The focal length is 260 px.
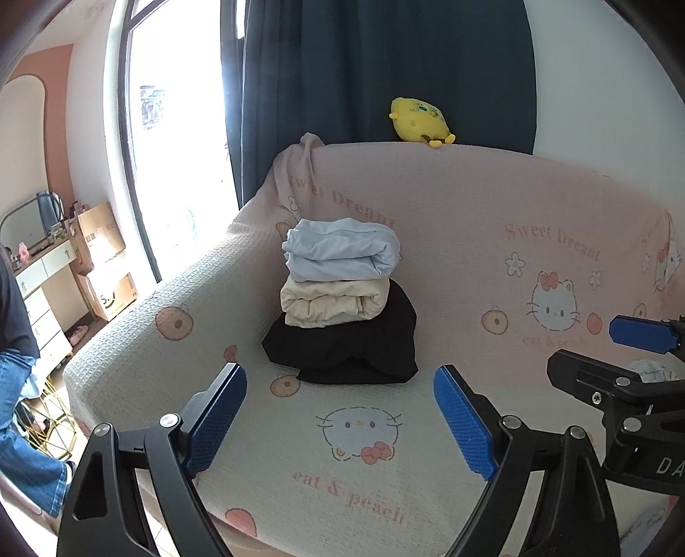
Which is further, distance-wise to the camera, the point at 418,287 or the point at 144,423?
the point at 418,287

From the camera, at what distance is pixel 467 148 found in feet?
1.686

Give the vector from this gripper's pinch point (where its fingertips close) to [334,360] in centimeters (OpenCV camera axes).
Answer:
(-0.6, 8.0, 29.9)

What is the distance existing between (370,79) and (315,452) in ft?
2.700

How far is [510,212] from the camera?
51.5cm

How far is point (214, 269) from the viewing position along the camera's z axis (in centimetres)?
40.0

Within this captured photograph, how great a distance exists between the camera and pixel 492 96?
1.469 ft

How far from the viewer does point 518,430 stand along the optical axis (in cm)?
6.0

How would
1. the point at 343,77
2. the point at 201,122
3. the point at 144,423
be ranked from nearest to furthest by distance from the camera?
the point at 144,423, the point at 343,77, the point at 201,122

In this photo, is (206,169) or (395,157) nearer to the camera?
(395,157)

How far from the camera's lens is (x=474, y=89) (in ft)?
1.511

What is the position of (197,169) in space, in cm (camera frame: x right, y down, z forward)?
(-72.9, -63.0, 111.9)

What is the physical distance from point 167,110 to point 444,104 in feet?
4.467

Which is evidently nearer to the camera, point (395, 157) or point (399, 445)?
point (399, 445)

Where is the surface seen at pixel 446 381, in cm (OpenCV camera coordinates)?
(4.4, 3.7, 9.8)

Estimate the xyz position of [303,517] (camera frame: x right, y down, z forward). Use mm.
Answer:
(-47, 300, 252)

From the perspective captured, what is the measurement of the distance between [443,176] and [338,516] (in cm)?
69.0

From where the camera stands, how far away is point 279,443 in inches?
14.10

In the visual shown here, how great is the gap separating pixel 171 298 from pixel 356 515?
1.280 feet

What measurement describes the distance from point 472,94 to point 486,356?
2.124 feet

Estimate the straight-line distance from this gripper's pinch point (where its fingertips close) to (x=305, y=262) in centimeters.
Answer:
28.9

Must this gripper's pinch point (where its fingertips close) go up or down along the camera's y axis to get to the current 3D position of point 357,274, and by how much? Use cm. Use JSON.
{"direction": "up", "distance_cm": 6.1}

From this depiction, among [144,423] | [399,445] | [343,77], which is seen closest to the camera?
[144,423]

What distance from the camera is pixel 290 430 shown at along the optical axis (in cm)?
37.8

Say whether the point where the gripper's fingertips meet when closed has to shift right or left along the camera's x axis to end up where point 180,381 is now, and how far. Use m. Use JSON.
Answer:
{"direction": "left", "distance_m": 0.220}

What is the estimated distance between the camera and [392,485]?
0.937 ft

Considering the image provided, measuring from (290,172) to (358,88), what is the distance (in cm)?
30.5
